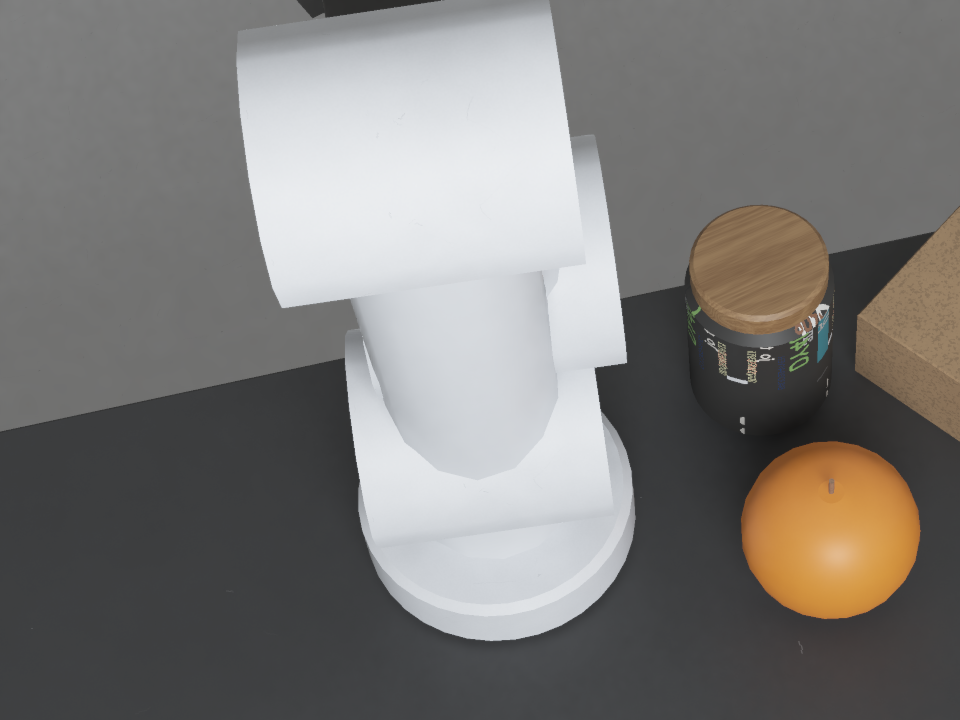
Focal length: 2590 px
estimated depth of the spot at pixel x=170, y=383: 216.1 centimetres
the jar at pixel x=759, y=319 camera depth: 116.0 centimetres
est. distance the spot at pixel x=758, y=349 to the jar at pixel x=759, y=319: 2.1 centimetres
nearest pick (the spot at pixel x=935, y=188, the spot at pixel x=446, y=125): The spot at pixel x=446, y=125
